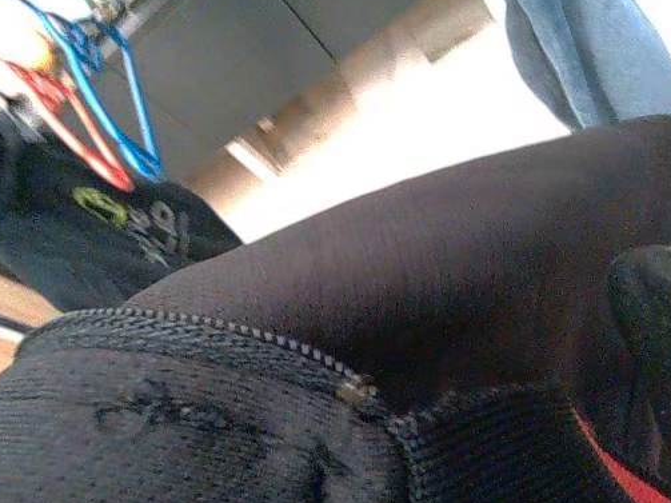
**Question:** The spot at <335, 234> — depth?
[A] 85 millimeters
[B] 173 millimeters
**Answer:** [A] 85 millimeters

**Question:** In this picture, how far from the camera is the spot at <458, 12>?
[A] 1103 millimeters
[B] 586 millimeters
**Answer:** [A] 1103 millimeters

**Question:** Can you measure the spot at <458, 12> to the spot at <12, 416>?
[A] 321 millimeters
[B] 620 millimeters
[C] 1198 millimeters
**Answer:** [C] 1198 millimeters

**Question:** the spot at <464, 479> further from lens than the spot at <454, 295>
[A] No
[B] Yes
**Answer:** [A] No

**Question:** From the camera, how far is the spot at <351, 318>?
[A] 132 millimeters
[B] 432 millimeters
[C] 73 millimeters
[D] 239 millimeters
**Answer:** [C] 73 millimeters

**Question:** Tell me the distance from the camera to the spot at <446, 488>.
[A] 90 millimeters
[B] 26 millimeters
[C] 59 millimeters
[D] 39 millimeters
**Answer:** [C] 59 millimeters

**Question:** What's the camera depth reading for the spot at <12, 416>?
[A] 9 millimeters
[B] 33 millimeters
[C] 62 millimeters
[D] 18 millimeters
**Answer:** [C] 62 millimeters

